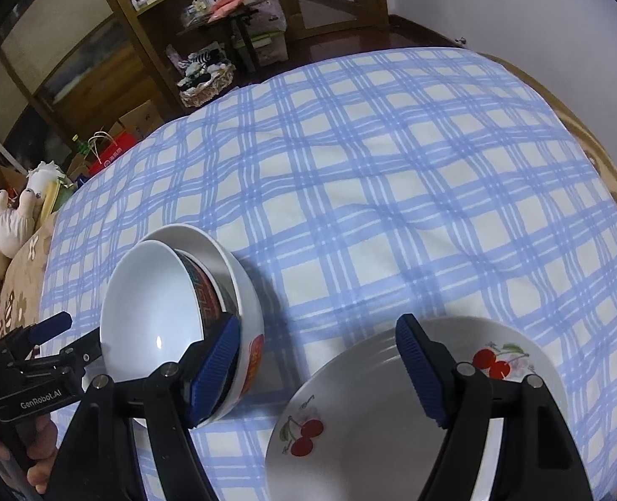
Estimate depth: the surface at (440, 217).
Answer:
0.173 m
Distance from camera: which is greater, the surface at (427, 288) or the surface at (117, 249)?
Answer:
the surface at (117, 249)
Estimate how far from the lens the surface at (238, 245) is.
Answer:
0.205 m
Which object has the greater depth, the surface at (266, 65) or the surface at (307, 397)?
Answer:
the surface at (266, 65)
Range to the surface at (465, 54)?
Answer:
0.269 m
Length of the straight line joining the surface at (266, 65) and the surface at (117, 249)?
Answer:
1.465 m
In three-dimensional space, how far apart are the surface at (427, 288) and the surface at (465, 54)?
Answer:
0.403 m
